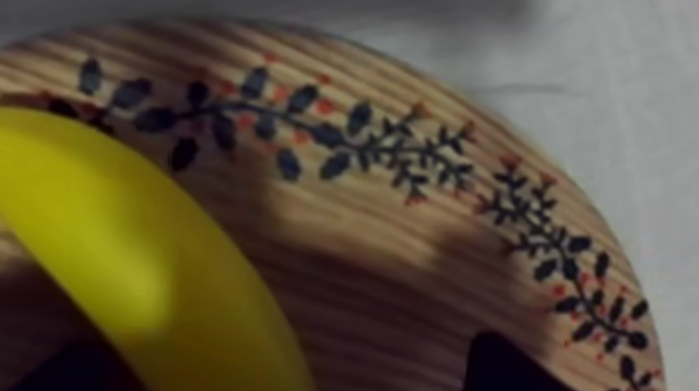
[request] Measured from the camera, is the spot at pixel [189, 67] farther than the spot at pixel [676, 180]?
[reply] nope
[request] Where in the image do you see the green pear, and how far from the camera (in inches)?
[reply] green pear not found
[request] Find the distance between the banana at pixel [147, 272] and the camera. (in inches) Round it. Just the number.
[reply] 4
[request] Find the board. Give the pixel, then the depth in inches.
[reply] [392, 286], 6 inches
